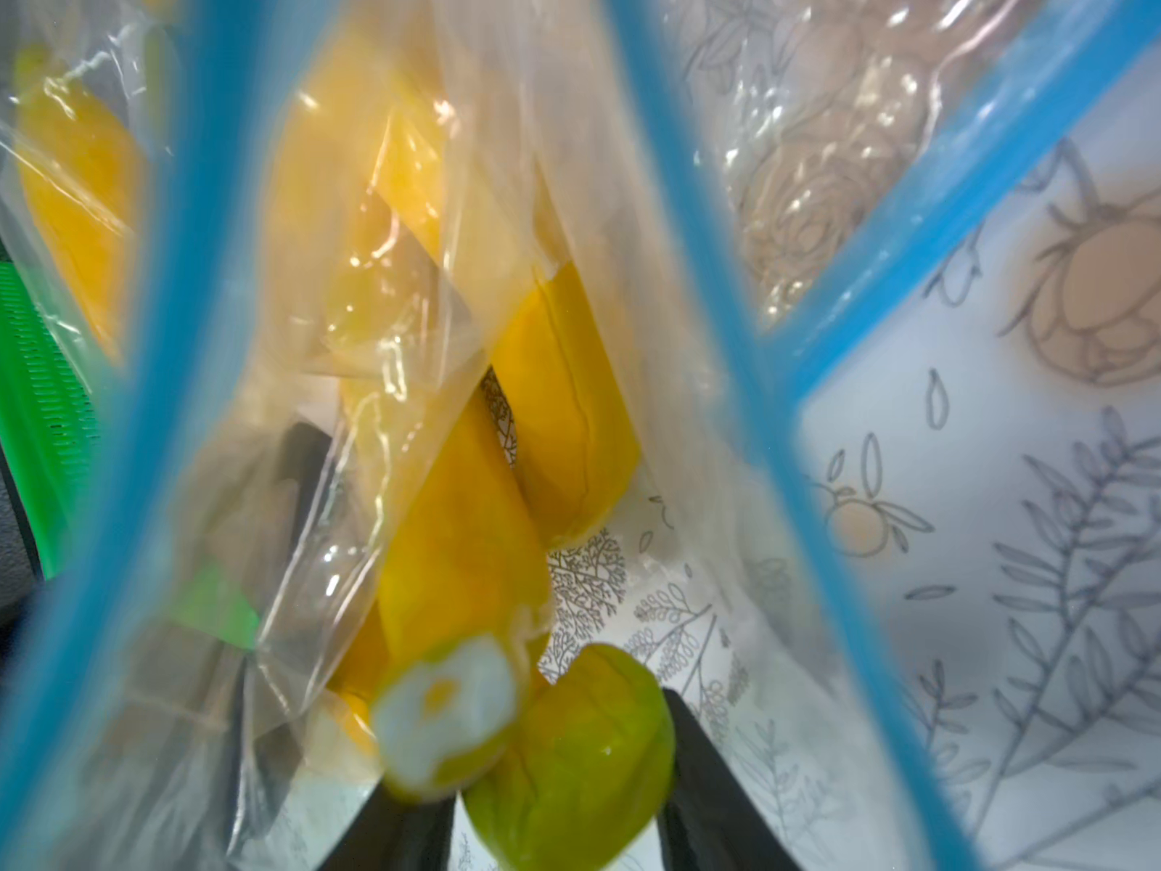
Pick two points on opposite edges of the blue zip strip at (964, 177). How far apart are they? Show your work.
Physical size ≈ 1.2 cm
Opposite edges: (931, 145), (994, 205)
Size in pixels = sqrt((994 - 931)^2 + (205 - 145)^2) = 87 px
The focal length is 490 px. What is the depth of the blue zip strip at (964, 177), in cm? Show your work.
Depth = focal length * physical size / size in pixels = 490 * 1.2 / 87 = 6.8 cm
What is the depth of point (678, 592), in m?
0.116
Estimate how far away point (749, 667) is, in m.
0.107
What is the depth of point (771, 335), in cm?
9.1
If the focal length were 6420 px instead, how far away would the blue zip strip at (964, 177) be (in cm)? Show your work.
Depth = focal length * physical size / size in pixels = 6420 * 1.2 / 87 = 88.6 cm
